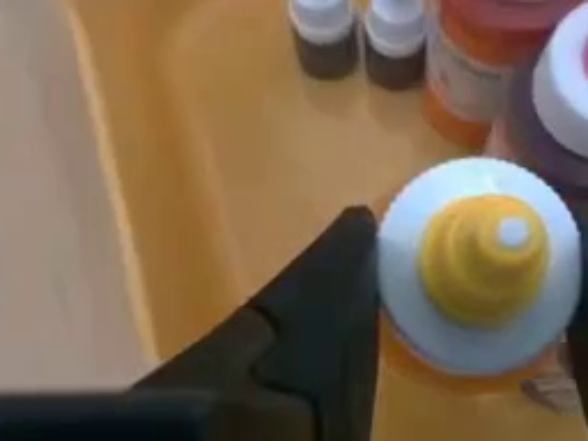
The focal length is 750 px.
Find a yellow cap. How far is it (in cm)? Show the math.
Location: (483, 253)
Endpoints: (482, 196), (482, 327)
Apparent span = 327 − 196 = 131 px
Physical span ≈ 1.6 cm
Depth = focal length × physical span / apparent span = 750 × 1.6 / 131 = 9.2 cm
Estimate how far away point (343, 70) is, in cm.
22.9
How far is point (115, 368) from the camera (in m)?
0.203
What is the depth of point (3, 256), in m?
0.213
